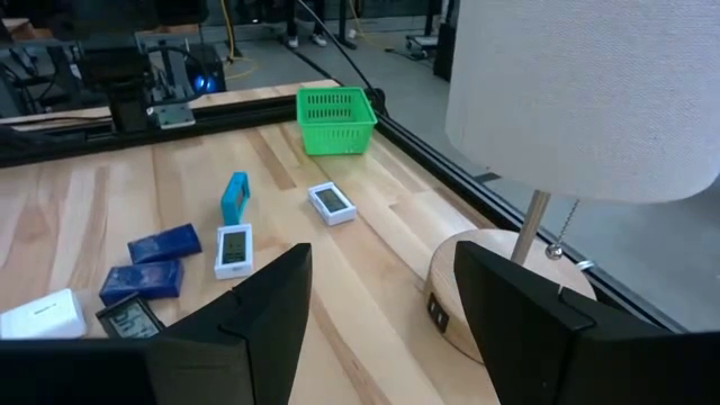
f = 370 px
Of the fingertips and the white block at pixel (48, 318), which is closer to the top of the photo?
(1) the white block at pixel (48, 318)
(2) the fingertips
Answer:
2
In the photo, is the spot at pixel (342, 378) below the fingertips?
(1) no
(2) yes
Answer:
2
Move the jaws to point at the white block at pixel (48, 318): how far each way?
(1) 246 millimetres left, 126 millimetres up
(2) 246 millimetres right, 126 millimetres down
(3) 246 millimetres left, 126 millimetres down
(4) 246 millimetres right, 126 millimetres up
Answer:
3
